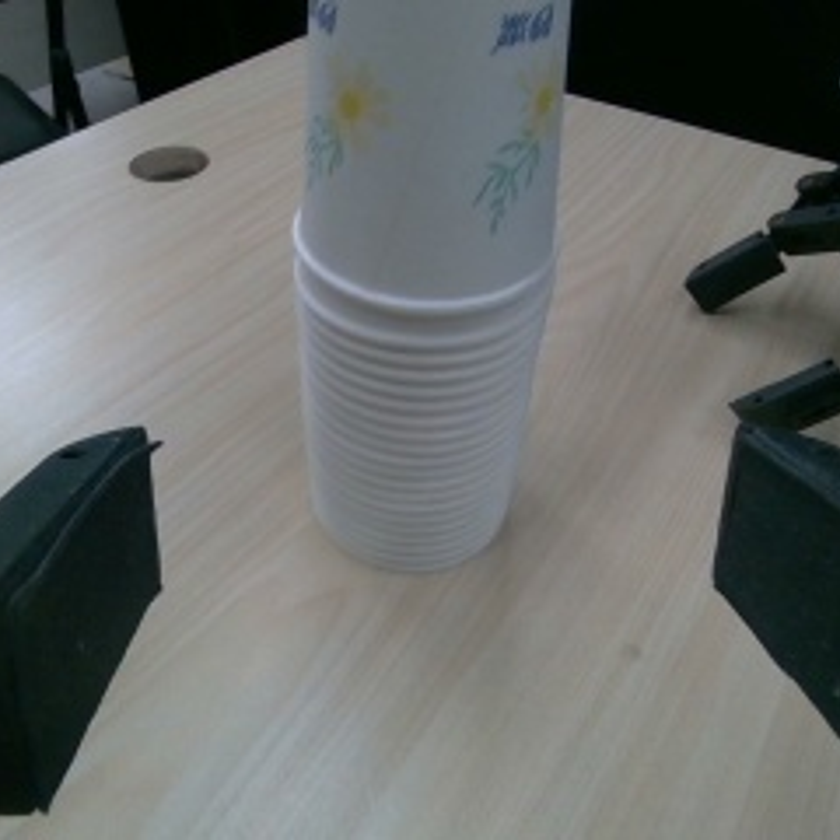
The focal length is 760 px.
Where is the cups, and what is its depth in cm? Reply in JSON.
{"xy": [428, 278], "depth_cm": 18.2}
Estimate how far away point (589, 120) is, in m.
0.524
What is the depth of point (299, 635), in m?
0.243
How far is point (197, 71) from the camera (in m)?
1.463
